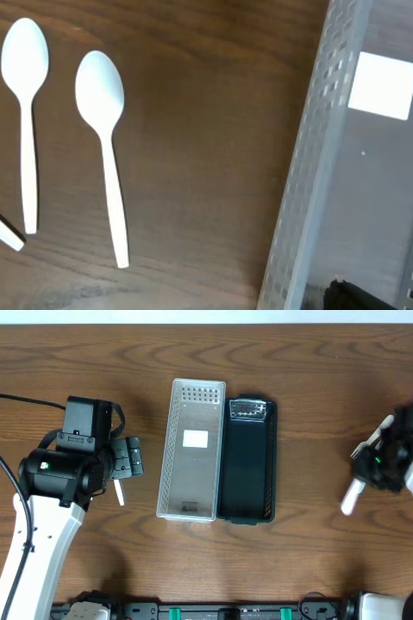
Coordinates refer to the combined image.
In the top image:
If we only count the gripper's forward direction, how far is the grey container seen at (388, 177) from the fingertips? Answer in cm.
Approx. 19.6 cm.
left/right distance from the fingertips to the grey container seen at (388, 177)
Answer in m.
0.185 m right, roughly.
